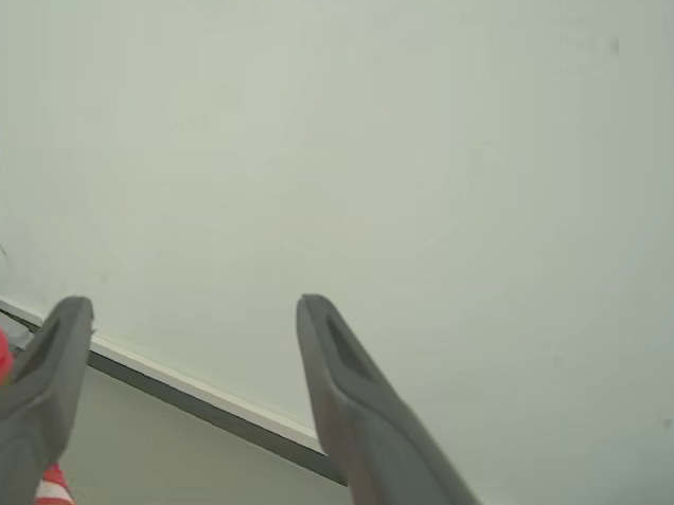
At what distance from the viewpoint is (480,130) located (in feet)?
1.859

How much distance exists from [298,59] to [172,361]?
49.7cm

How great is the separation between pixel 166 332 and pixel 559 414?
0.547m

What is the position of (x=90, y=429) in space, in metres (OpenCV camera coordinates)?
(-0.412, 0.300, 0.777)

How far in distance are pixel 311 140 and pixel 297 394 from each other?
35.2cm

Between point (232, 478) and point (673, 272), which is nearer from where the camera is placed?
point (673, 272)

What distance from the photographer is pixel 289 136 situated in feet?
2.092

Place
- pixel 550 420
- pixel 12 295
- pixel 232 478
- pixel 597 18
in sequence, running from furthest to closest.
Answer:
pixel 12 295 → pixel 232 478 → pixel 550 420 → pixel 597 18

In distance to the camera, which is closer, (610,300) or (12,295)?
(610,300)

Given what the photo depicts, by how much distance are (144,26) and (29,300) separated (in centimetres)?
57.9

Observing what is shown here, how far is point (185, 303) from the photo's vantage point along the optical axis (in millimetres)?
761

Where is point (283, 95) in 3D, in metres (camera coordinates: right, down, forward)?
(-0.066, -0.187, 0.628)

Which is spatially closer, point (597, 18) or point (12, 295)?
point (597, 18)

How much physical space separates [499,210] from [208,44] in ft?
1.303

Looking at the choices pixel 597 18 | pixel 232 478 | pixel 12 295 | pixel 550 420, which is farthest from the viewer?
pixel 12 295

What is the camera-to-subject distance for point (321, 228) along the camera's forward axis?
65.2 cm

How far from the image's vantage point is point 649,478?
23.17 inches

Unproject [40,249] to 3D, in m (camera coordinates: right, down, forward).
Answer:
(-0.545, -0.012, 0.857)

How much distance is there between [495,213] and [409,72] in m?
0.171

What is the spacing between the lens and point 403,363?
65.6cm

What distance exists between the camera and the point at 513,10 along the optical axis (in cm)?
53.3

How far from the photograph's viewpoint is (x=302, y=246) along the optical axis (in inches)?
26.26

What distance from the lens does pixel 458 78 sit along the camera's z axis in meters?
0.562
